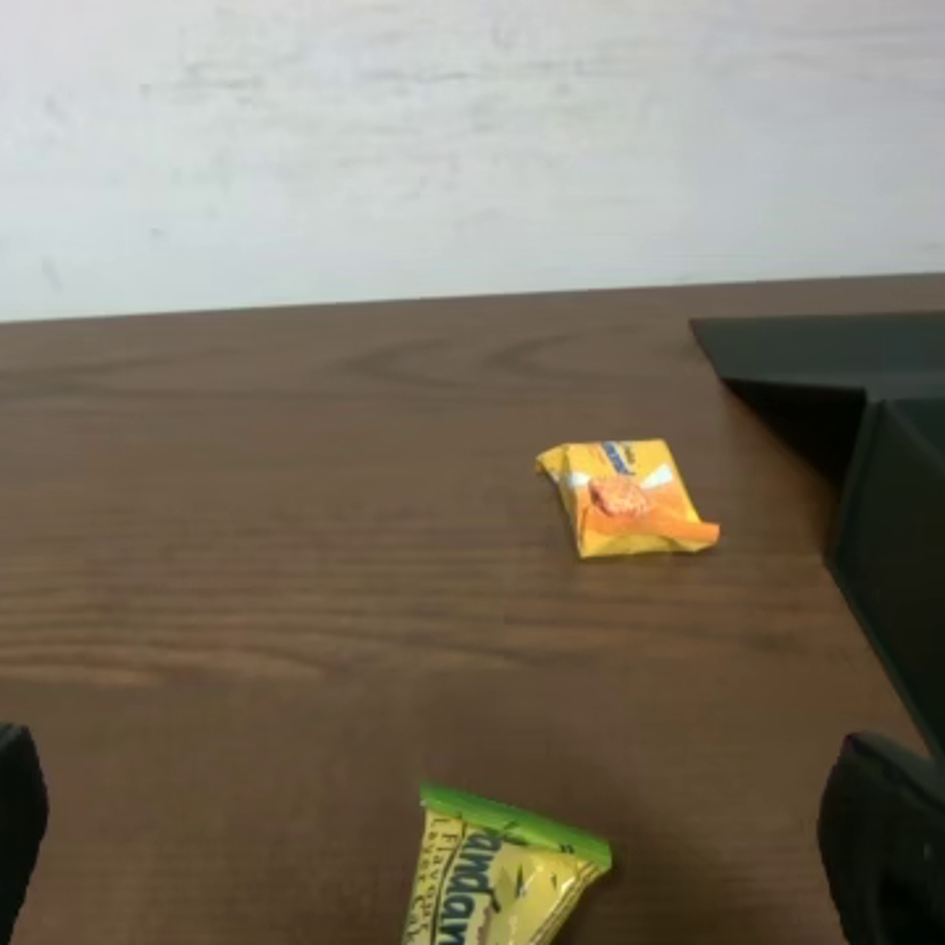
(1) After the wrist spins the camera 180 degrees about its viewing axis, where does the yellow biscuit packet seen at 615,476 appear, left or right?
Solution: left
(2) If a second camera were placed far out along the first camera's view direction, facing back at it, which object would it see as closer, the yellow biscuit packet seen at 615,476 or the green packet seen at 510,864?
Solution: the yellow biscuit packet
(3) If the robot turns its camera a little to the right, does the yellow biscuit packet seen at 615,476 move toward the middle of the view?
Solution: yes
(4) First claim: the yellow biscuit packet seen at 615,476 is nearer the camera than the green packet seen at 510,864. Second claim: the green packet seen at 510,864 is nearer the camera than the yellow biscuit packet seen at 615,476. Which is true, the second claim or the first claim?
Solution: the second claim
